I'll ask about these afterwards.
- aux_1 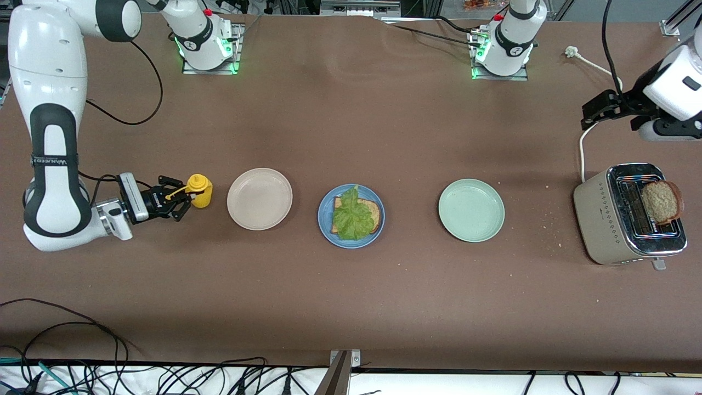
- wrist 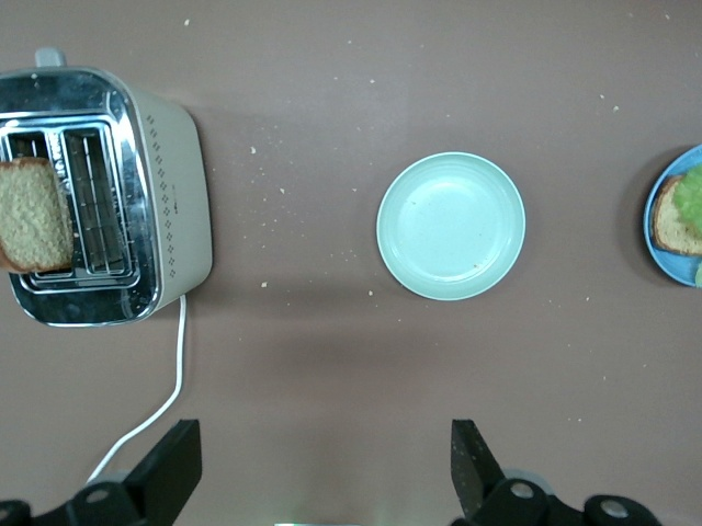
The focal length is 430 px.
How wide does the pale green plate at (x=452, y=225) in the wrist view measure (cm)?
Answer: Around 19.7 cm.
